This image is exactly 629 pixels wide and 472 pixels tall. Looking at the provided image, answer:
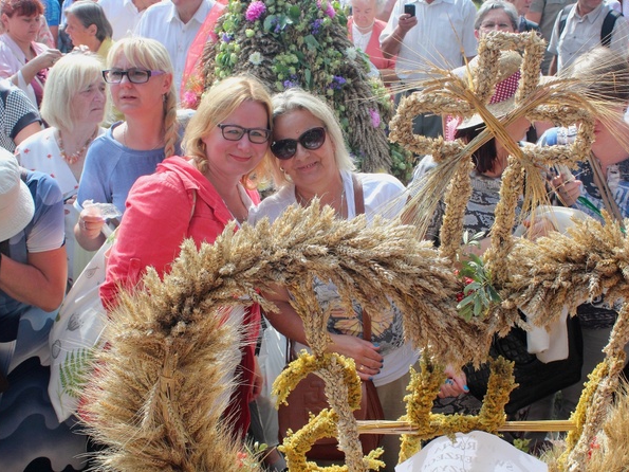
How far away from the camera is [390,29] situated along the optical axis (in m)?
5.11

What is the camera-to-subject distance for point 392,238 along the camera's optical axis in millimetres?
1463

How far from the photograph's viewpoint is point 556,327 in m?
2.31

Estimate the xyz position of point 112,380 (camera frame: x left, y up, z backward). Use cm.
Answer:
(42, -30, -156)

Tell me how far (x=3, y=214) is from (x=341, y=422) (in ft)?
4.43

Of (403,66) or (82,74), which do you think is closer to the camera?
(82,74)

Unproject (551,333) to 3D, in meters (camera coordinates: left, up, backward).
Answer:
(-0.75, -0.31, -2.32)

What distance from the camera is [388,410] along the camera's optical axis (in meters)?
2.53

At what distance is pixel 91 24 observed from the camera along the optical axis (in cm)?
509

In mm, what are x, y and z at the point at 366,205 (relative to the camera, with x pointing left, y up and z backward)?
(-175, 102, -2501)

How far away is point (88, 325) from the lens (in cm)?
245

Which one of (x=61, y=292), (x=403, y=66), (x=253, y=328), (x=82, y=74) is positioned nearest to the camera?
(x=253, y=328)

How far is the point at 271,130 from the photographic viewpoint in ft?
7.99

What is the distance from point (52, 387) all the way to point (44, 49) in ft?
10.9

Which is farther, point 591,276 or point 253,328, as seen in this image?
point 253,328

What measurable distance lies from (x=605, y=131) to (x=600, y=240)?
130cm

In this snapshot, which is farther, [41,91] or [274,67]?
[41,91]

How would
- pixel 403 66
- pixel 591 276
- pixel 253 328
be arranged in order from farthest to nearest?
pixel 403 66 → pixel 253 328 → pixel 591 276

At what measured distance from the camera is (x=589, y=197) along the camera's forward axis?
2690 millimetres

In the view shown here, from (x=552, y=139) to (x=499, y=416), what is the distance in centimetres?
147

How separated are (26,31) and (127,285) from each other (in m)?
3.51

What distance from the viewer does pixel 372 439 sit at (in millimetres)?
2241

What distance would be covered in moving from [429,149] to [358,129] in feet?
7.25
